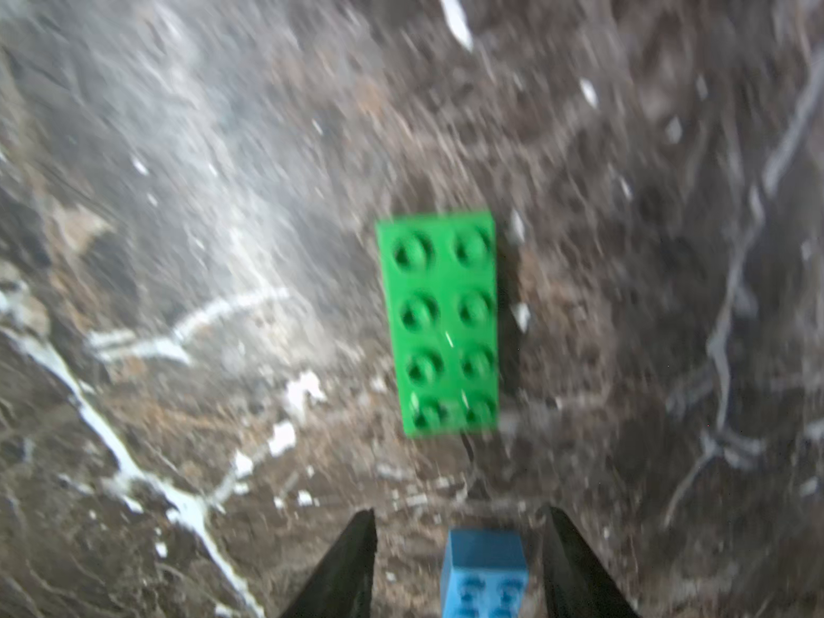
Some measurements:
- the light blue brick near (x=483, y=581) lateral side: right
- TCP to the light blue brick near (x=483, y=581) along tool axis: 1 in
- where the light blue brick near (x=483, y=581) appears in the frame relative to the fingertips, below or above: below
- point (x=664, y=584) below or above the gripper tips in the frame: below
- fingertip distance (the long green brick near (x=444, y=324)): 2 in
